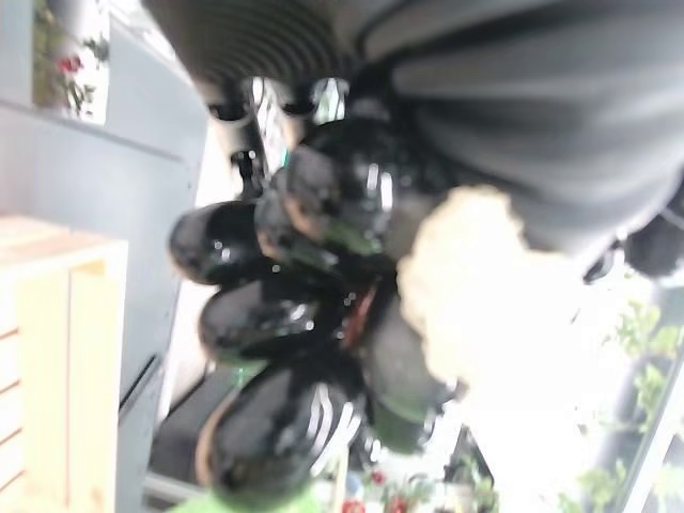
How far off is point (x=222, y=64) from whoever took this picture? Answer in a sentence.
The camera is separated from point (x=222, y=64) by 9.0 centimetres.
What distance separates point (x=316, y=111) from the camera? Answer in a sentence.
The scene depth at point (x=316, y=111) is 12.7 centimetres.
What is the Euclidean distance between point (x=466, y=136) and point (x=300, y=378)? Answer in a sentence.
The distance separating point (x=466, y=136) and point (x=300, y=378) is roughly 5.6 centimetres.
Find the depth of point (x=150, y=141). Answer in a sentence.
Seen from the camera, point (x=150, y=141) lies at a depth of 52.2 centimetres.
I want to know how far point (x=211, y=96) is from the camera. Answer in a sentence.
From the lens, point (x=211, y=96) is about 10.9 centimetres away.
